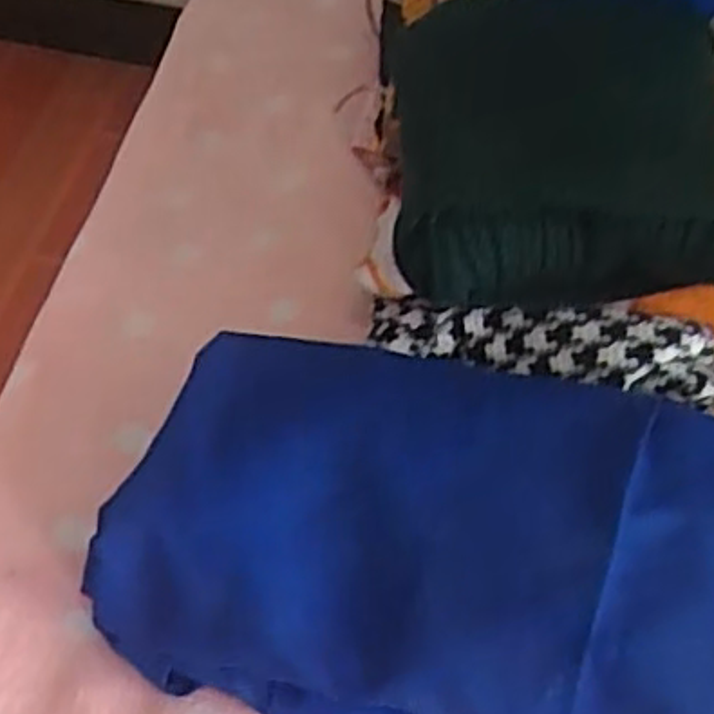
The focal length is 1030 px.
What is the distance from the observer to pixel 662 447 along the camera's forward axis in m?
0.53

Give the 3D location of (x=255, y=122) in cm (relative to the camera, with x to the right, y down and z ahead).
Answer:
(-8.1, -18.7, 83.9)

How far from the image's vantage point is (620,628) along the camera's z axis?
45.6cm

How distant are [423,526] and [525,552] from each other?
5.0 centimetres

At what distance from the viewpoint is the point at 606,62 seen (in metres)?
0.57

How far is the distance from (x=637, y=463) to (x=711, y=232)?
0.13m

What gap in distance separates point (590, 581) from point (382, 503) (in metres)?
0.10

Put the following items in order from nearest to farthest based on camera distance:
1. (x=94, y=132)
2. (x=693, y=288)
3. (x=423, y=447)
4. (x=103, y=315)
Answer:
(x=423, y=447)
(x=693, y=288)
(x=103, y=315)
(x=94, y=132)

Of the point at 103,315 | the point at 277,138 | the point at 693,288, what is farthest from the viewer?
the point at 277,138

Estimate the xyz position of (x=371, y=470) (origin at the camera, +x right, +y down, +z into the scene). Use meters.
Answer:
(0.007, 0.056, 0.503)

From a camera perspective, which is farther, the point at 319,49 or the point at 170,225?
the point at 319,49

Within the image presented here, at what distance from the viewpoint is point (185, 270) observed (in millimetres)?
746

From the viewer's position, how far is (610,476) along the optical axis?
1.651ft

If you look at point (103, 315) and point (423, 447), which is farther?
point (103, 315)

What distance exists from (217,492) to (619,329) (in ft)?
0.80

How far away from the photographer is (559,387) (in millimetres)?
575

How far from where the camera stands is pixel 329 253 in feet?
2.43

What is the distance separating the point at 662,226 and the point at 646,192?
0.076ft

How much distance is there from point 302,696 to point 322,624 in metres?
0.04

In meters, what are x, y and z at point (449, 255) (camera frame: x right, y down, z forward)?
(0.049, -0.054, 0.555)

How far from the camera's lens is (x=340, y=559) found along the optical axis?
1.647ft

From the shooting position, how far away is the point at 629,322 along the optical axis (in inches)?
23.09

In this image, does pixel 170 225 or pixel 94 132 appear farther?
pixel 94 132
